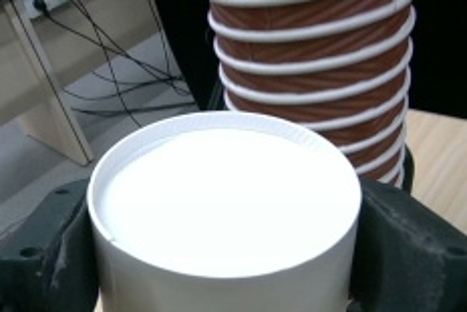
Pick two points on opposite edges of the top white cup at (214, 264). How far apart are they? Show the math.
Real size ≈ 4.8 cm
Endpoints: (99, 264), (351, 264)
Size in pixels = 351 − 99 = 252 px
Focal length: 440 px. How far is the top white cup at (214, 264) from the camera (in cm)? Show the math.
Depth = focal length × real size ÷ size in pixels = 440 × 4.8 ÷ 252 = 8.4 cm
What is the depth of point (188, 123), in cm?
11.2
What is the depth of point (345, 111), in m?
0.181
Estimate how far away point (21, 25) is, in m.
1.356
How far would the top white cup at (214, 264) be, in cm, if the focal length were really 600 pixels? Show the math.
Depth = focal length × real size ÷ size in pixels = 600 × 4.8 ÷ 252 = 11.4 cm
